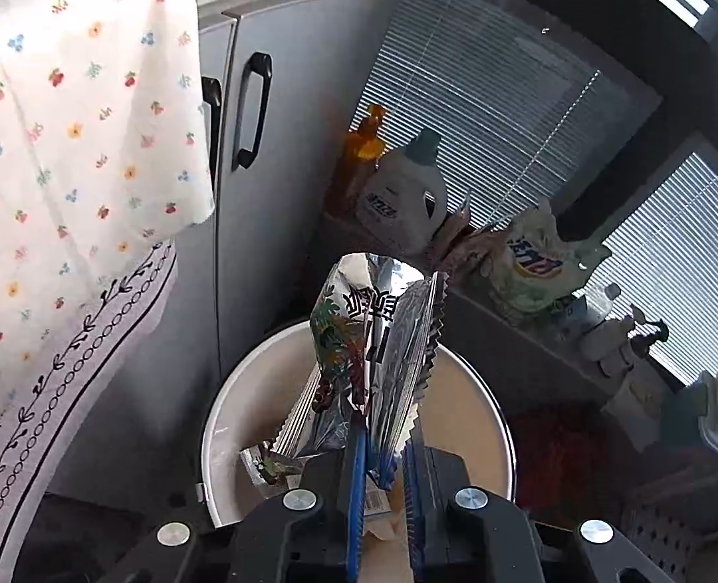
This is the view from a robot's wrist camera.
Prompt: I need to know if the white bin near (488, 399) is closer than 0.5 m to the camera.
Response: Yes

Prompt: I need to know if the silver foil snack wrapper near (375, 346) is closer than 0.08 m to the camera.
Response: No

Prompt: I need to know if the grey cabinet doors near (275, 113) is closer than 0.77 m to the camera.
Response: Yes

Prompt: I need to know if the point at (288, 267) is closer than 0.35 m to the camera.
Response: No

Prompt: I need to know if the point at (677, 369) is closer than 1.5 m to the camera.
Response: Yes

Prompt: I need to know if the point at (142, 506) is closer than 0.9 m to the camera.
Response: Yes

